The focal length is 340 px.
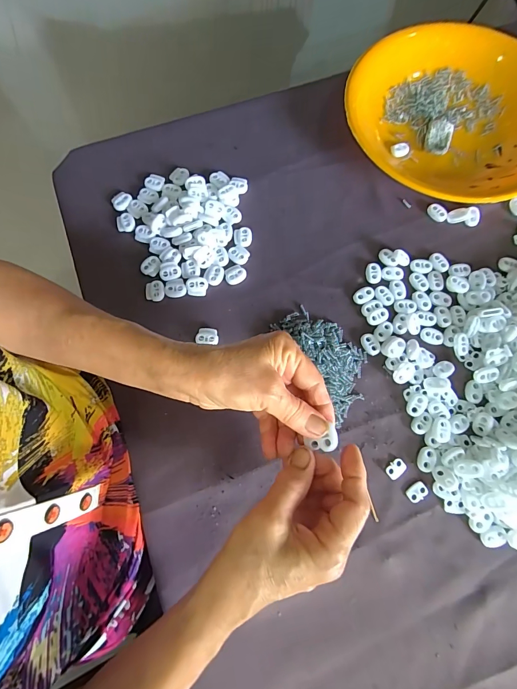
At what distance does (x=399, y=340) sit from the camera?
12.92 inches

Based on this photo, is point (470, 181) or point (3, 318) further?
point (470, 181)

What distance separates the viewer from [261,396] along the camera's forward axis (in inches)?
8.68

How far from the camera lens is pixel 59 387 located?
0.935 feet

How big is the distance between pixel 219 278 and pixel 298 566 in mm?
262

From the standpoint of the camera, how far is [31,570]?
0.20m

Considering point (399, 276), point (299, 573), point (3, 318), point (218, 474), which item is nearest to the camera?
point (299, 573)

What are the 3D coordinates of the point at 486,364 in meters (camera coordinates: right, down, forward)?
(0.217, 0.019, 0.322)

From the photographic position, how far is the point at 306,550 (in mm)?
204

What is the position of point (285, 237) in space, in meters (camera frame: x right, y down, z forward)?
(0.029, -0.118, 0.374)

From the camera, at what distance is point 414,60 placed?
41.8cm

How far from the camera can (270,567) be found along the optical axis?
200 millimetres

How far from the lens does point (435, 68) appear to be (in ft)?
1.41

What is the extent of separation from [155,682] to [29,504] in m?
0.13

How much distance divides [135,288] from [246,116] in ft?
0.83

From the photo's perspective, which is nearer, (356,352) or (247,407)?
(247,407)

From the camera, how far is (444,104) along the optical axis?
1.355 ft

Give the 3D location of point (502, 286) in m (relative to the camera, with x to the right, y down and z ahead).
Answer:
(0.254, -0.060, 0.352)

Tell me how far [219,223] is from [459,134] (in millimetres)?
311

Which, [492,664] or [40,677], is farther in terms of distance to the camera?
[492,664]

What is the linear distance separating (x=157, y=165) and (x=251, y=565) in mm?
402

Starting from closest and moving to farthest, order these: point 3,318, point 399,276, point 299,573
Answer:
point 299,573
point 3,318
point 399,276

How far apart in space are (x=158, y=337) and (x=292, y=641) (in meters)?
0.27
